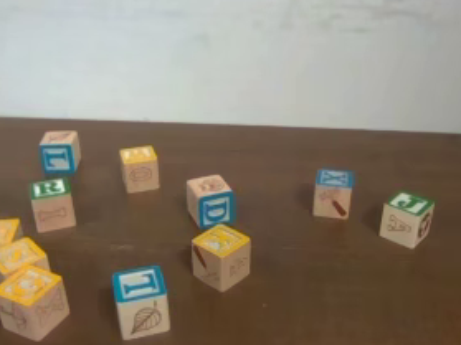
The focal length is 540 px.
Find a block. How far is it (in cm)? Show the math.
Location: (141, 289)
Endpoints: (136, 270), (148, 335)
Size in pixels = sqrt((148 - 136)^2 + (335 - 270)^2) = 66 px
Physical size: about 4.1 cm
Depth = focal length * physical size / size in pixels = 540 * 4.1 / 66 = 33.5 cm
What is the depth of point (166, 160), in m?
0.550
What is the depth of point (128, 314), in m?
0.323
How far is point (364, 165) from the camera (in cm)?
54.4
